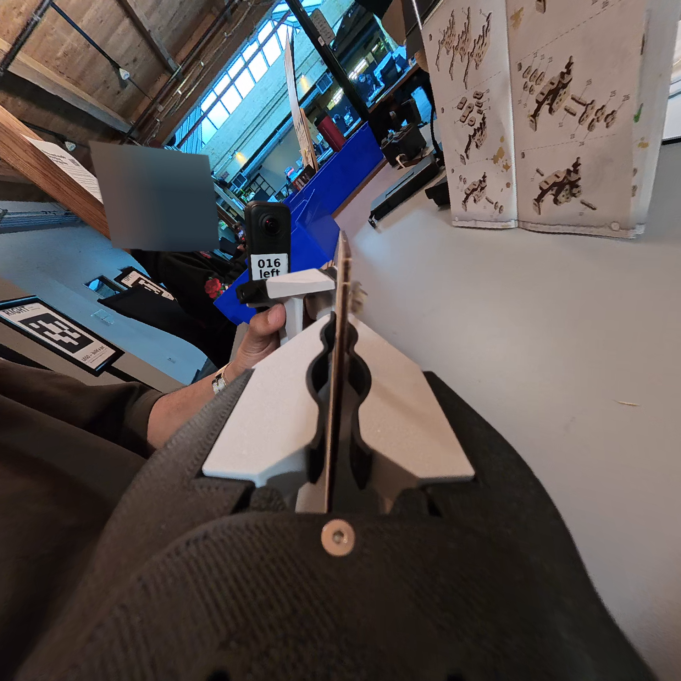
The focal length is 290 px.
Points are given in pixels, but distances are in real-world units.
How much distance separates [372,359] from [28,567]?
12.32 inches

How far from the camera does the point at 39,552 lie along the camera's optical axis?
0.22m

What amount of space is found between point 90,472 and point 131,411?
0.09 meters

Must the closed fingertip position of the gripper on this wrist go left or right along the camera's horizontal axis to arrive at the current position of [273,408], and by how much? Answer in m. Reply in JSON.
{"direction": "left", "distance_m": 0.019}

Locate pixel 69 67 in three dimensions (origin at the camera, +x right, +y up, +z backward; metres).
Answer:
(-3.211, 3.228, -3.384)

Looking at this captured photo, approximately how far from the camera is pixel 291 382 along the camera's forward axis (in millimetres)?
89

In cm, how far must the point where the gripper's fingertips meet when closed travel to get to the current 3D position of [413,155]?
63.7

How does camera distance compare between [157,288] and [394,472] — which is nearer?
[394,472]

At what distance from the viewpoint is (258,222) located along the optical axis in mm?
283

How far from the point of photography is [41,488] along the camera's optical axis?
0.25 m

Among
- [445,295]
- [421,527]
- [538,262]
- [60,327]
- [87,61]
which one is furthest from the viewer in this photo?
[87,61]

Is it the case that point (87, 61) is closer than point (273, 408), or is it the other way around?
point (273, 408)

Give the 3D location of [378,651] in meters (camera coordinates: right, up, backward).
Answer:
(0.005, -0.042, -0.039)

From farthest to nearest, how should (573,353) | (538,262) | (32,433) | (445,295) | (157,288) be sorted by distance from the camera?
(157,288) > (32,433) > (445,295) > (538,262) > (573,353)

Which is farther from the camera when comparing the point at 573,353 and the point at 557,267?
the point at 557,267

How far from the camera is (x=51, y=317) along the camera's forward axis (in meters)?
0.93

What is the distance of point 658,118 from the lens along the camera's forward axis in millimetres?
136

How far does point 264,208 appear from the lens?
0.921 feet

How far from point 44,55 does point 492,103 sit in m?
5.19

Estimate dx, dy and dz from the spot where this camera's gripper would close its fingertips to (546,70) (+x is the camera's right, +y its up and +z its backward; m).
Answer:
(0.120, 0.143, -0.014)

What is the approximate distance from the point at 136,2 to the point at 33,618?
5.76m

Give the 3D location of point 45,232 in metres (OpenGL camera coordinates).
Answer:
(-4.213, 1.543, -4.081)

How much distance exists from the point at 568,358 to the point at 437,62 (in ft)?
0.87

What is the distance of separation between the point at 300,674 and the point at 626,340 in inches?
6.95

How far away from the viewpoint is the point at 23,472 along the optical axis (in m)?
0.25

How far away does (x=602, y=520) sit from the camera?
0.343 feet

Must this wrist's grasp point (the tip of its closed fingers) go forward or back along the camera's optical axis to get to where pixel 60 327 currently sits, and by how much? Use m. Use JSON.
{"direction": "forward", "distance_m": 0.765}
